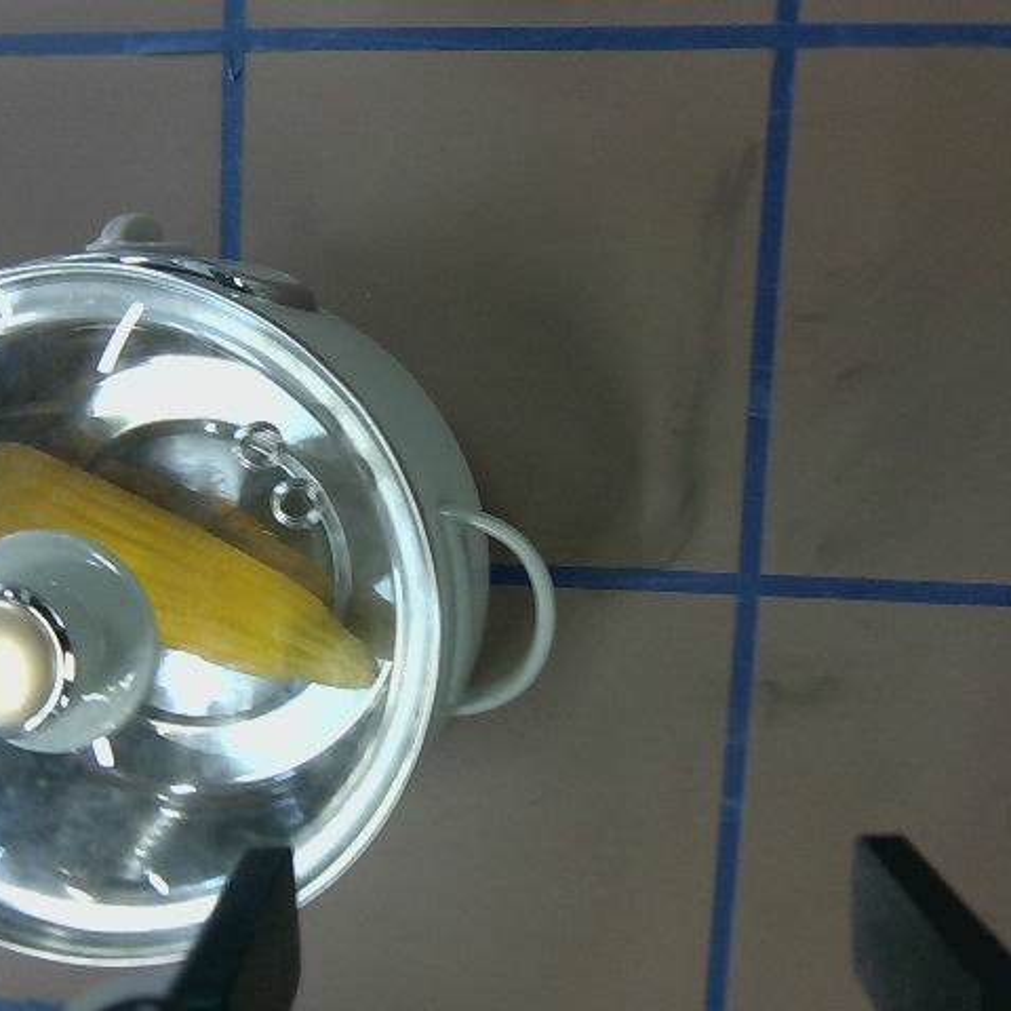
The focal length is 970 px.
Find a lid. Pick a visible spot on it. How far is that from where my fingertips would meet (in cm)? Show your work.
Where the fingertips would meet: pixel (569, 865), depth ≈ 16.0 cm
Lid: pixel (62, 799), depth ≈ 36.7 cm
Forward = object depth − fingertip depth = 36.7 − 16.0 = 20.7 cm
Right of the fingertips ≈ -17.8 cm
Down from the fingertips ≈ 5.4 cm
Distance = √(forward² + right² + down²) = √(20.7² + (-17.8)² + 5.4²) = 27.8 cm
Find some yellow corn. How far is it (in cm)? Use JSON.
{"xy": [226, 609], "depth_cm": 36.0}
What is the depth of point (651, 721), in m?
0.451
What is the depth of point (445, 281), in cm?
43.9
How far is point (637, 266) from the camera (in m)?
0.431
